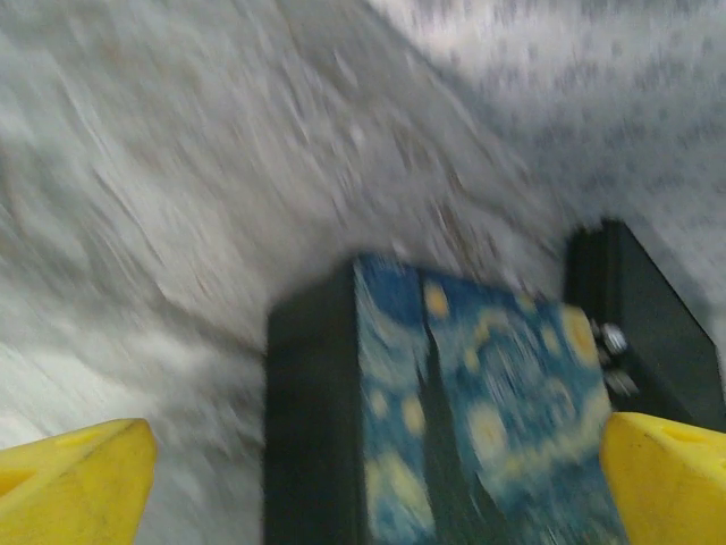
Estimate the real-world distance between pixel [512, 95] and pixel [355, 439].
about 494 millimeters
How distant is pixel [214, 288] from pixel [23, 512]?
about 198 millimeters
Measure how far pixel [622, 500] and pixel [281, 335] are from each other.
about 189 millimeters
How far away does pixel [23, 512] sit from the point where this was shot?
about 61 millimeters
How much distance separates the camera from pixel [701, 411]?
about 517 millimeters
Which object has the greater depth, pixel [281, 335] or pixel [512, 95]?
pixel [512, 95]
